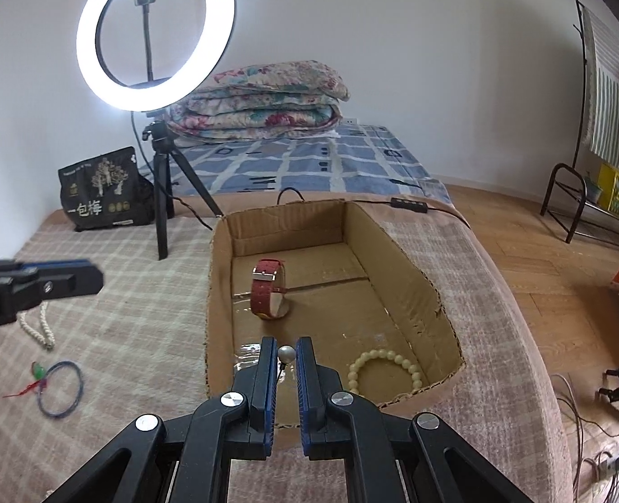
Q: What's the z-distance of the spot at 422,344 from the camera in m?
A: about 0.212m
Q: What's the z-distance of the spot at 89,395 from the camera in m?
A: about 0.173m
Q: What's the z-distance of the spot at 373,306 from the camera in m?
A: about 0.276m
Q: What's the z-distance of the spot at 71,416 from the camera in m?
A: about 0.150m
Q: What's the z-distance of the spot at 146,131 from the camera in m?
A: about 0.332m
